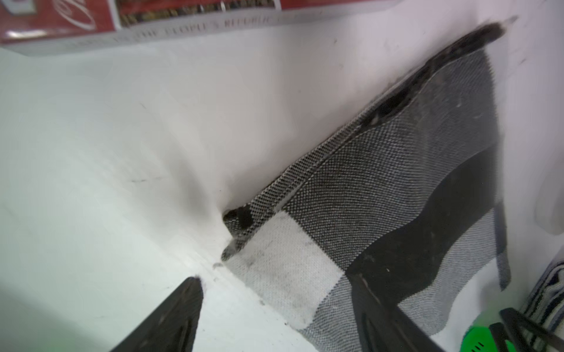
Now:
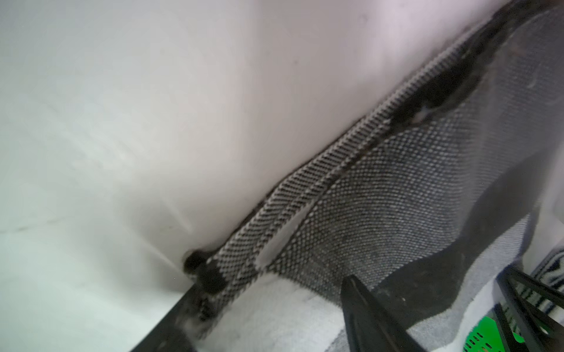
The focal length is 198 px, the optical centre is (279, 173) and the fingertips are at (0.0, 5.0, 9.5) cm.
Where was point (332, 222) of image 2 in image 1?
[323, 188]
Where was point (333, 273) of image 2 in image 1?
[326, 229]
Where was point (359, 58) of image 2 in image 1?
[339, 89]
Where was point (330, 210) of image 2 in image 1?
[322, 179]
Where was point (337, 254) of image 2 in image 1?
[329, 215]
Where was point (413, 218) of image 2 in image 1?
[383, 193]
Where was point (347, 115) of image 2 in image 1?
[334, 124]
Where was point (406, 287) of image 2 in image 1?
[388, 257]
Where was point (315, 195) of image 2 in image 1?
[312, 171]
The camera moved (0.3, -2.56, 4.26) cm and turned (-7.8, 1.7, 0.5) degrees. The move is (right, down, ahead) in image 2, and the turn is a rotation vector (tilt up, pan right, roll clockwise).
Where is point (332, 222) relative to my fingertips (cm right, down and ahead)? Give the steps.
Same point in image 1: (323, 188)
Lens distortion: small
Corrected for the turn = (323, 188) rotated by (7.8, -1.7, -0.5) degrees = (317, 161)
Shift in y = 161 - 222 = -61 px
Pixels from centre = 161 - 173 = -12 px
Depth = (focal length * move down - pixels from centre * move ahead) / shift = (198 * (-2.56) - (-12) * 4.26) / (-61) = (-506.88 - (-51.12)) / (-61) = -455.76 / (-61) = 7.5 cm
Right of the camera ~ 2.0 cm
Down from the camera ~ 1.7 cm
From the fingertips = (right, down, depth) - fingertips = (2.0, 1.7, 7.5) - (0.0, 5.0, 9.5) = (2.0, -3.3, -2.0) cm
Between the fingers? no
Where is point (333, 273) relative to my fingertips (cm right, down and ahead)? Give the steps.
Same point in image 1: (326, 229)
Lens distortion: small
Corrected for the turn = (326, 229) rotated by (7.8, -1.7, -0.5) degrees = (319, 200)
Shift in y = 200 - 273 = -73 px
Pixels from centre = 200 - 173 = 27 px
Depth = (focal length * move down - pixels from centre * move ahead) / shift = (198 * (-2.56) - 27 * 4.26) / (-73) = (-506.88 - 115.02) / (-73) = -621.9 / (-73) = 8.5 cm
Right of the camera ~ 2.3 cm
Down from the camera ~ 4.0 cm
From the fingertips = (right, down, depth) - fingertips = (2.3, 4.0, 8.5) - (0.0, 5.0, 9.5) = (2.3, -1.0, -1.0) cm
Between the fingers? maybe
